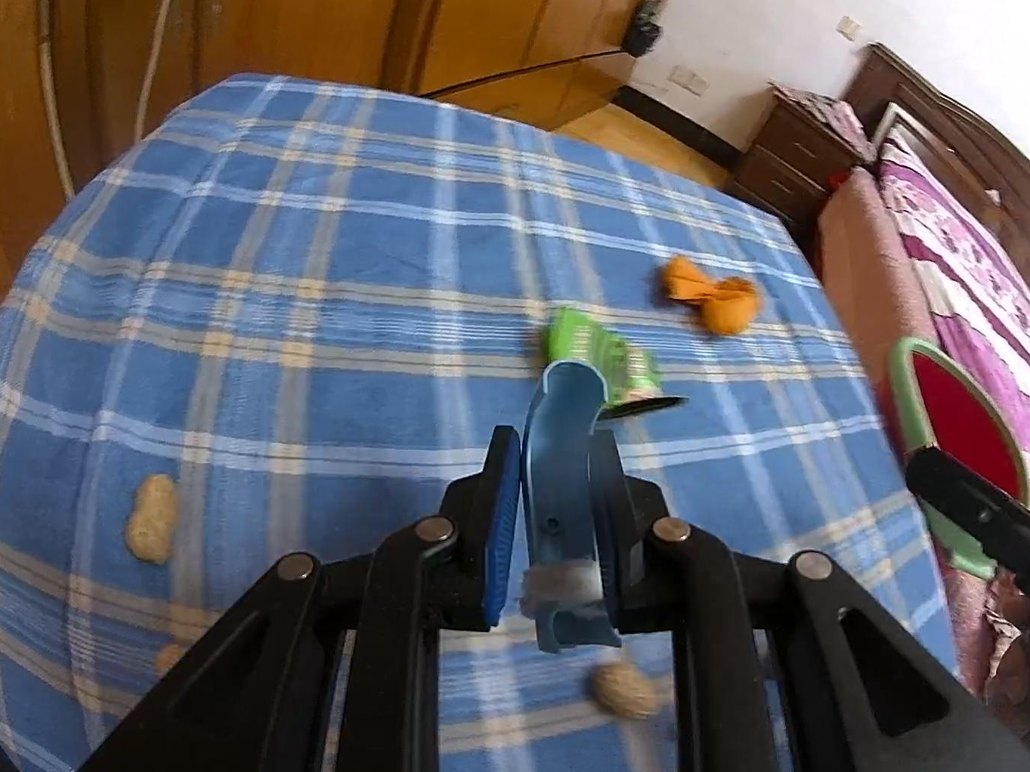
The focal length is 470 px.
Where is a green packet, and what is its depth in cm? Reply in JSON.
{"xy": [630, 372], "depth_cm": 22.8}
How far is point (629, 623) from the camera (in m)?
0.07
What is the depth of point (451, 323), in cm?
21.5
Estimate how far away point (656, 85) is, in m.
2.01
